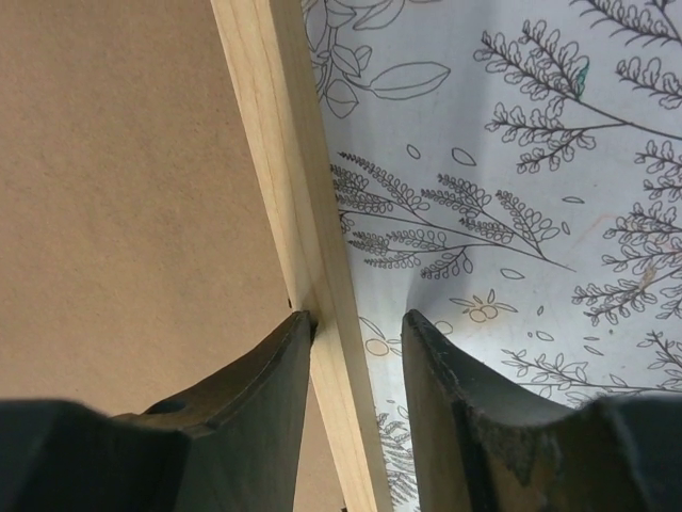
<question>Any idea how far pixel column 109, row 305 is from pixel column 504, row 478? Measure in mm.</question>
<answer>Around 198 mm</answer>
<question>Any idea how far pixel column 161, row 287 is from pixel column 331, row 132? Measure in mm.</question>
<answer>Around 101 mm</answer>
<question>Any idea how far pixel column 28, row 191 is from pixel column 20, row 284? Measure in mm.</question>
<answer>Around 63 mm</answer>
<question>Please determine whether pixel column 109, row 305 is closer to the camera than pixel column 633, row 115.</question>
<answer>No</answer>
